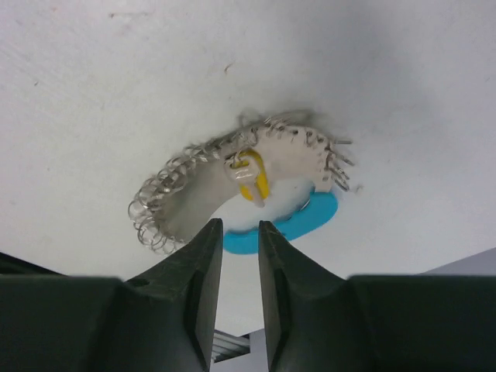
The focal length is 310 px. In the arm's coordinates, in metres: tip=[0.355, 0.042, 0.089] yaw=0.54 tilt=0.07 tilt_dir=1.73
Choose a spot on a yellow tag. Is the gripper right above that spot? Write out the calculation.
Yellow tag: at (262, 184)
Spot straight below the gripper: (238, 125)
Offset right in the picture ≈ 0.018 m
Offset up in the picture ≈ -0.048 m
Picture right, in the arm's axes = (cos(yaw), sin(yaw)) = (cos(0.54), sin(0.54)) = (0.858, 0.514)
Picture up, in the arm's axes = (-sin(yaw), cos(yaw)) = (-0.514, 0.858)
Move = offset right × picture right + offset up × picture up = 0.018 × (0.858, 0.514) + (-0.048) × (-0.514, 0.858) = (0.040, -0.032) m
Goal = tip + move = (0.355, 0.042) + (0.040, -0.032) = (0.395, 0.010) m
Length of the move = √(0.040² + (-0.032)²) = 0.051 m
Lined up (within 0.02 m)? 0.051 ≥ 0.02, so no
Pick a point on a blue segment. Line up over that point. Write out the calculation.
Blue segment: at (321, 208)
Spot straight below the gripper: (238, 125)
Offset right in the picture ≈ 0.068 m
Offset up in the picture ≈ -0.077 m
Picture right, in the arm's axes = (cos(yaw), sin(yaw)) = (cos(0.54), sin(0.54)) = (0.858, 0.514)
Picture up, in the arm's axes = (-sin(yaw), cos(yaw)) = (-0.514, 0.858)
Move = offset right × picture right + offset up × picture up = 0.068 × (0.858, 0.514) + (-0.077) × (-0.514, 0.858) = (0.098, -0.031) m
Goal = tip + move = (0.355, 0.042) + (0.098, -0.031) = (0.453, 0.011) m
Length of the move = √(0.098² + (-0.031)²) = 0.103 m
Lined up to begin with (within 0.02 m)? 0.103 ≥ 0.02, so no
